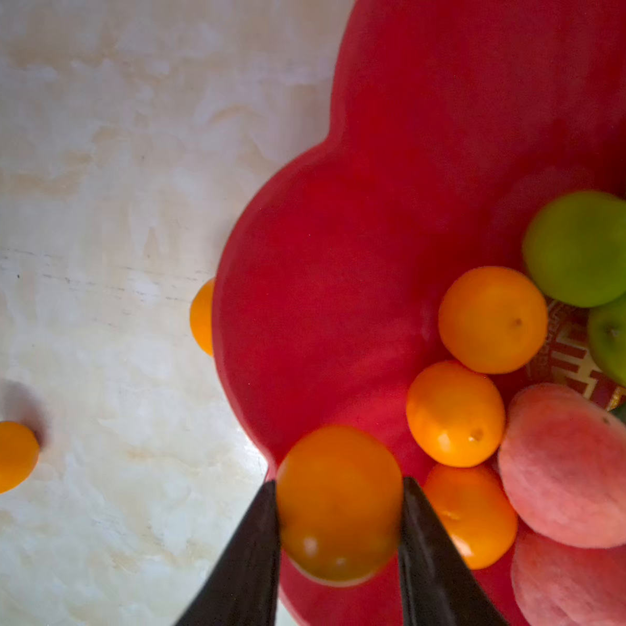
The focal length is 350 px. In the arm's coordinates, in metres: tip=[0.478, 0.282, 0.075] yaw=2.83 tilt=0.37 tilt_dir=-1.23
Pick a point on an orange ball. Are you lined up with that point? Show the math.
Orange ball: pixel (340, 504)
Spot straight below the gripper: (335, 499)
Offset right in the picture ≈ 0.004 m
Offset up in the picture ≈ 0.010 m
Picture right, in the arm's axes = (cos(yaw), sin(yaw)) = (cos(2.83), sin(2.83)) = (-0.952, 0.307)
Picture up, in the arm's axes = (-sin(yaw), cos(yaw)) = (-0.307, -0.952)
Move = offset right · picture right + offset up · picture up = 0.004 · (-0.952, 0.307) + 0.010 · (-0.307, -0.952) = (-0.007, -0.008) m
New position = tip + move = (0.478, 0.282) + (-0.007, -0.008) = (0.471, 0.274) m
Length of the move = √((-0.007)² + (-0.008)²) = 0.011 m
Lined up (within 0.02 m)? 0.011 < 0.02, so yes
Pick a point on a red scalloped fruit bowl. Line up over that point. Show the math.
Red scalloped fruit bowl: pixel (366, 217)
Spot straight below the gripper: (335, 499)
Offset right in the picture ≈ 0.004 m
Offset up in the picture ≈ 0.070 m
Picture right, in the arm's axes = (cos(yaw), sin(yaw)) = (cos(2.83), sin(2.83)) = (-0.952, 0.307)
Picture up, in the arm's axes = (-sin(yaw), cos(yaw)) = (-0.307, -0.952)
Move = offset right · picture right + offset up · picture up = 0.004 · (-0.952, 0.307) + 0.070 · (-0.307, -0.952) = (-0.025, -0.065) m
New position = tip + move = (0.478, 0.282) + (-0.025, -0.065) = (0.453, 0.217) m
Length of the move = √((-0.025)² + (-0.065)²) = 0.070 m
Lined up to begin with (within 0.02 m)? 0.070 ≥ 0.02, so no
